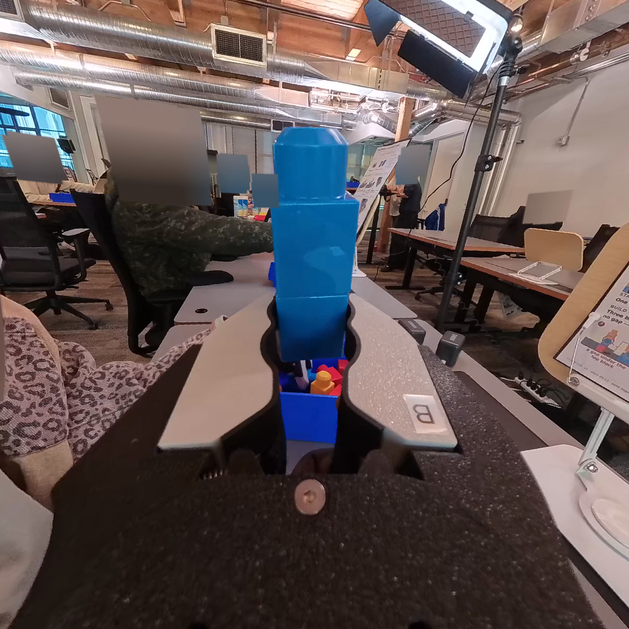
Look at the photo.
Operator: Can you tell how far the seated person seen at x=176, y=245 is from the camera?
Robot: 0.91 meters
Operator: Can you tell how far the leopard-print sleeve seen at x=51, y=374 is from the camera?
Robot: 0.29 meters
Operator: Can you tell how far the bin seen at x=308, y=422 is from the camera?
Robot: 0.38 meters
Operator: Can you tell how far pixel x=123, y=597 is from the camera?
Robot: 0.04 meters
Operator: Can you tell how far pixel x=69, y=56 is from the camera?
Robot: 4.06 meters
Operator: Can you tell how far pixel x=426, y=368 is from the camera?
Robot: 0.08 meters
